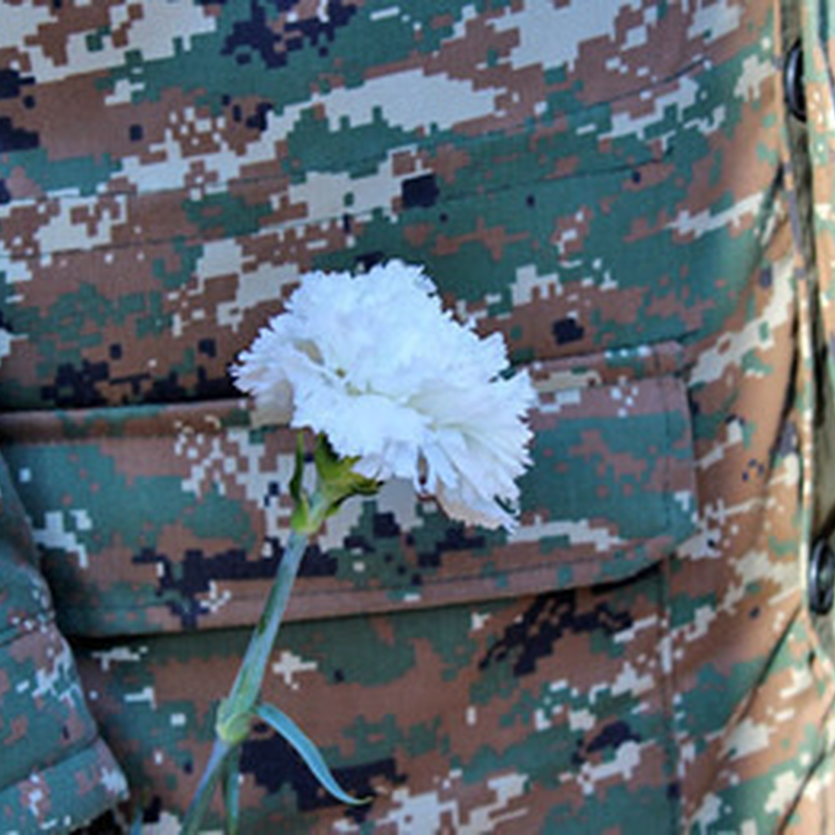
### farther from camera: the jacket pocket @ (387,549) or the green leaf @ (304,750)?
the jacket pocket

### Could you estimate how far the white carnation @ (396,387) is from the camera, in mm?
about 497 mm

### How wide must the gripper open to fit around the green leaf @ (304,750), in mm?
about 4 mm

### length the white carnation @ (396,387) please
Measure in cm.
about 6.4 cm

